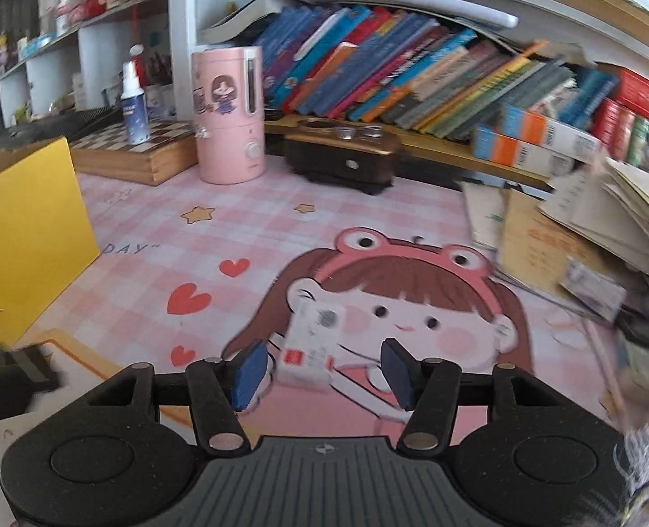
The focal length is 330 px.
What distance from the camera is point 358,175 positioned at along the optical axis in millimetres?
356

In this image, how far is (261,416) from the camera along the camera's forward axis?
159 mm

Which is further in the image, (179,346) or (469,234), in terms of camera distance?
(469,234)

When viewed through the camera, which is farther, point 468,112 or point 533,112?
point 468,112

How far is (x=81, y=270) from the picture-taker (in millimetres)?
238

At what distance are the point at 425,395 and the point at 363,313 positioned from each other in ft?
0.481

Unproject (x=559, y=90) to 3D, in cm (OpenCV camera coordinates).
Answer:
(32.9, -24.4, 33.0)

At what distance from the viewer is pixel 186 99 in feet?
1.471

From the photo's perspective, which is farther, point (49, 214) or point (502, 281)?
point (502, 281)

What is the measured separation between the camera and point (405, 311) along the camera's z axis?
223mm

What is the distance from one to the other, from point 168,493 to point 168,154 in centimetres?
41.9

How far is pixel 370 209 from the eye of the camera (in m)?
0.335

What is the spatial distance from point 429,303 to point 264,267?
0.418 ft

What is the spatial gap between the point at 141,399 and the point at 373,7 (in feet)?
1.684

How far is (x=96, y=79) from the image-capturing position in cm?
59.1

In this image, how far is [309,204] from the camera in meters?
0.337

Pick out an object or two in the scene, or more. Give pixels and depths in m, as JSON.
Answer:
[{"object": "small white box", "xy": [311, 349], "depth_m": 0.195}]

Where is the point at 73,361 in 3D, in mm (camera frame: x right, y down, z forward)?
(-168, 66, 168)
